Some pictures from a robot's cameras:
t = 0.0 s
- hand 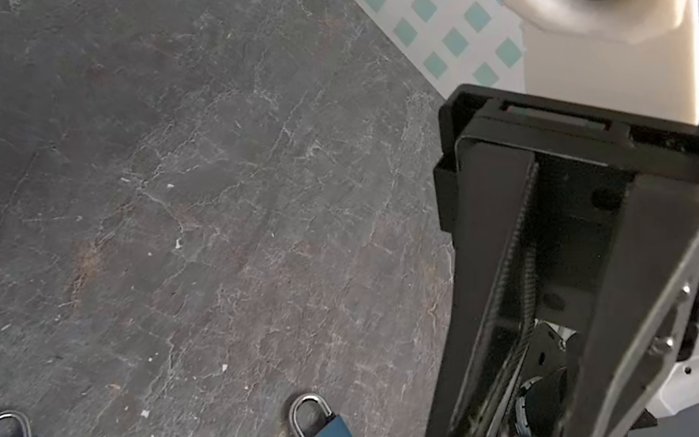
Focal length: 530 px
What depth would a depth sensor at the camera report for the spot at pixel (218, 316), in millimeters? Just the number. 448
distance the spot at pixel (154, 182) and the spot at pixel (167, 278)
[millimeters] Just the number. 76
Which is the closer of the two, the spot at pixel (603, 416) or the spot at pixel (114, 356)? spot at pixel (603, 416)
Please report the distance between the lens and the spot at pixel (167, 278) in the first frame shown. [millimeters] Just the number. 445
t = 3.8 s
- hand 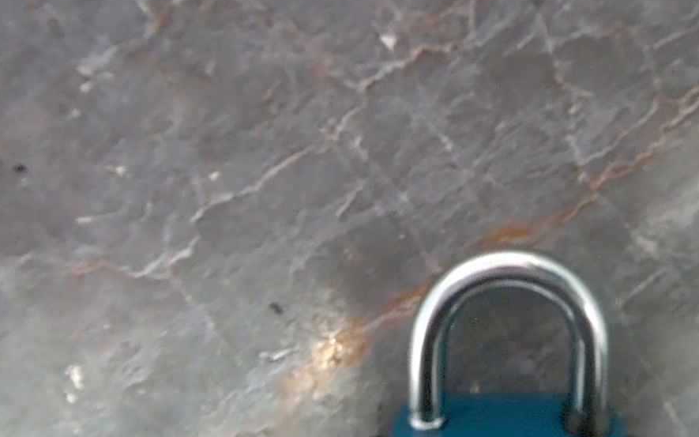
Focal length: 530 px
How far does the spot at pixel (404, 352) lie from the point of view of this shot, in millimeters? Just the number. 95
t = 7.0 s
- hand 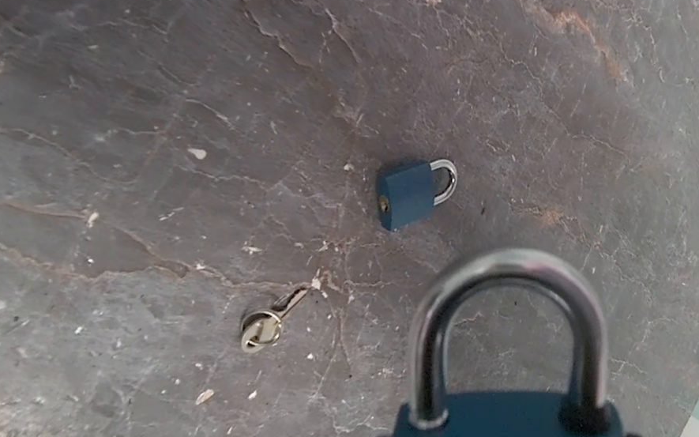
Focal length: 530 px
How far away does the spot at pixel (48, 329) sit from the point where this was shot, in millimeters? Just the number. 199
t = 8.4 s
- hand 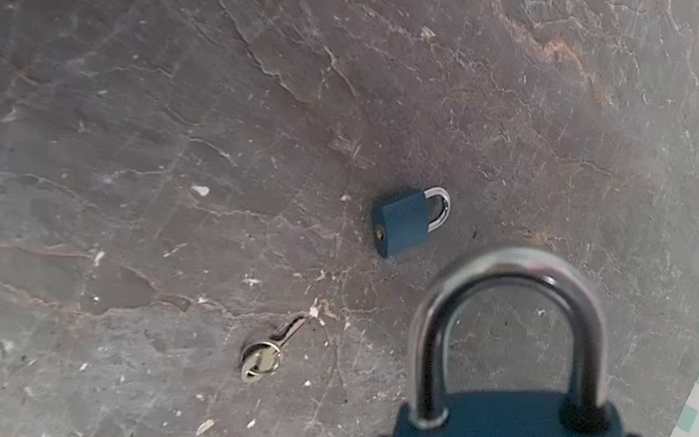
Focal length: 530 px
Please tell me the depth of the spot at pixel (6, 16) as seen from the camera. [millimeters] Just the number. 168
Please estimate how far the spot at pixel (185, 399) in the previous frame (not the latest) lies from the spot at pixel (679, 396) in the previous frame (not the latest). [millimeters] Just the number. 521
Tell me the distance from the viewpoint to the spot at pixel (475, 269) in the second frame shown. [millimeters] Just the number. 83
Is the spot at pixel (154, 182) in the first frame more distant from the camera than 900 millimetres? no
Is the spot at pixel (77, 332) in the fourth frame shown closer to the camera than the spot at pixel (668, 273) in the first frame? no
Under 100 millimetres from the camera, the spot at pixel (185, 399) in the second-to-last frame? no
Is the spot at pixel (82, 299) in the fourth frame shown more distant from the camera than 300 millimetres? no
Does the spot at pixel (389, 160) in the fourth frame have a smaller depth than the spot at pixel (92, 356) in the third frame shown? no
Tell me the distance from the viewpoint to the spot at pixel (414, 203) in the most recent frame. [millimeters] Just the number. 249
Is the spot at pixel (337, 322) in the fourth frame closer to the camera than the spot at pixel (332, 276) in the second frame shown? no
